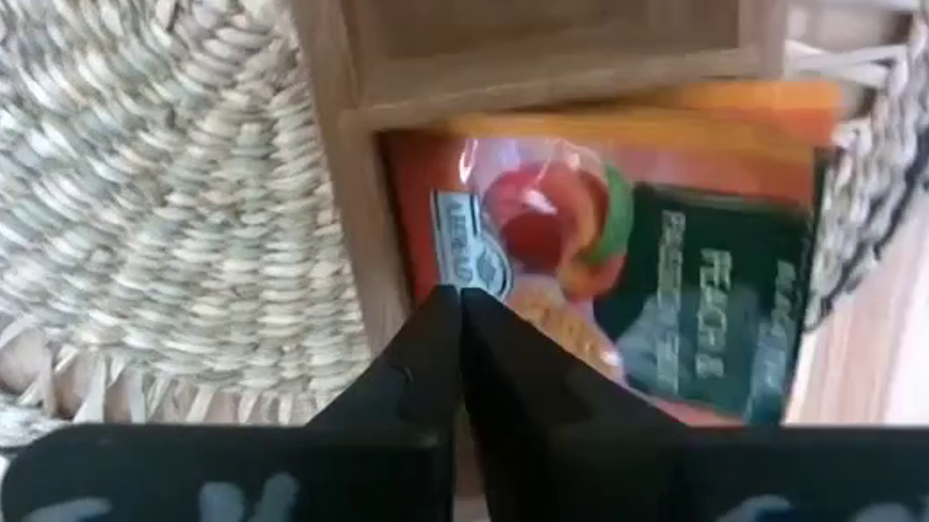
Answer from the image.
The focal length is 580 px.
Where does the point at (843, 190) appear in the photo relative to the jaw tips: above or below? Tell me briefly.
In the photo, the point at (843, 190) is above the jaw tips.

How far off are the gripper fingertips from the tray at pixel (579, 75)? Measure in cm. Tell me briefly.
Close to 4.7 centimeters.

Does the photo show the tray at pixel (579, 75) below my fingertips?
No.

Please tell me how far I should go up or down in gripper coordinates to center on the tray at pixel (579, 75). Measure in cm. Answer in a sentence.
Move the gripper 4.1 centimeters up.

